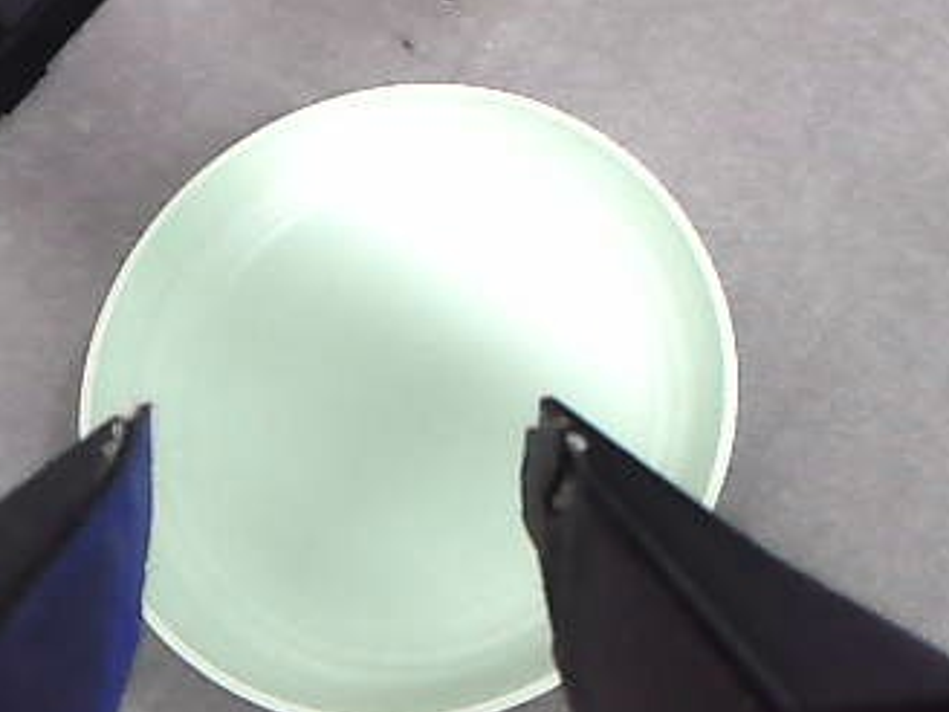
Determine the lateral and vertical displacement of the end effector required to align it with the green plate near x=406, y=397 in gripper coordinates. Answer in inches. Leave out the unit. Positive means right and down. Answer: +0.8, +5.4
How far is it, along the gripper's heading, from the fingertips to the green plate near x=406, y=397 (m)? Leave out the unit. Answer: 0.248
